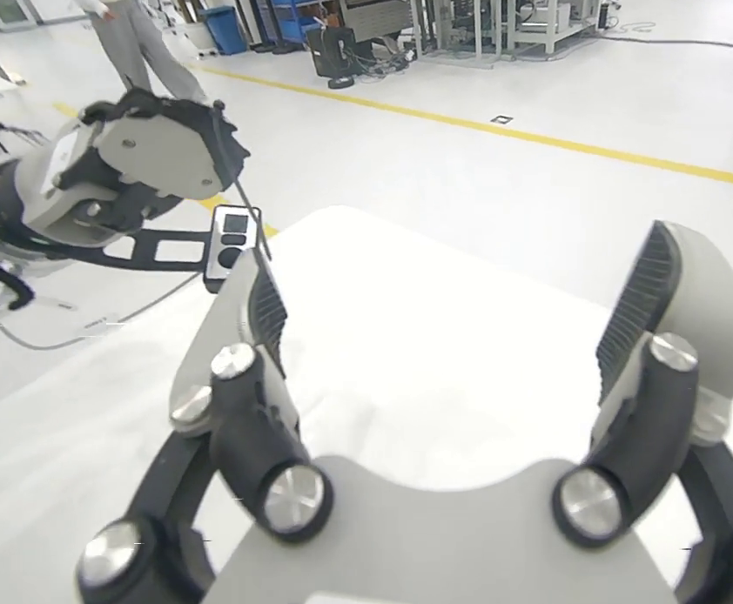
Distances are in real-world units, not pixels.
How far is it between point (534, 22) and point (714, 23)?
1.997 meters

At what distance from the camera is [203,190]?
23.5 cm

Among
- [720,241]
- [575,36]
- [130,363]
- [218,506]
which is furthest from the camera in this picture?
[575,36]

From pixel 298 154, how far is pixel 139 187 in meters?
2.487

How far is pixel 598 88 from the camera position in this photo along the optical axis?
2379 mm

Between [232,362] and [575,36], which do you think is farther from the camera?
[575,36]

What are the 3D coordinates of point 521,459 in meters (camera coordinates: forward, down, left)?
(0.329, 0.127, -0.131)

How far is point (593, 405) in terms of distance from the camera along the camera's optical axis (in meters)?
0.341

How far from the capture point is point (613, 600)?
50mm

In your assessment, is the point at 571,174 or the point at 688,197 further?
the point at 571,174

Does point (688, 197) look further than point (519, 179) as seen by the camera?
No

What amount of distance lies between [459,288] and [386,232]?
0.167 metres

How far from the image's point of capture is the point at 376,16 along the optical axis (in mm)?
3499

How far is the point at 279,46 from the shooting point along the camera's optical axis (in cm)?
460.8

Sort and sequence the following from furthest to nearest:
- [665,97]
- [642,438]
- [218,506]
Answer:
[665,97], [218,506], [642,438]

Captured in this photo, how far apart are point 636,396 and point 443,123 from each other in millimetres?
2753

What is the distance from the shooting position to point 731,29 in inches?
105.60

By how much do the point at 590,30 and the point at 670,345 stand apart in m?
4.971

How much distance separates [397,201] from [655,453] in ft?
6.305

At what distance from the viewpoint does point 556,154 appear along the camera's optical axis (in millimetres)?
1885

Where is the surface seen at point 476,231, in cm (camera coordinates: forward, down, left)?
(160.5, -31.2, -48.2)

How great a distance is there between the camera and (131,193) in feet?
0.798

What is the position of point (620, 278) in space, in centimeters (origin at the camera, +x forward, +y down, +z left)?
(124.4, -7.9, -90.9)
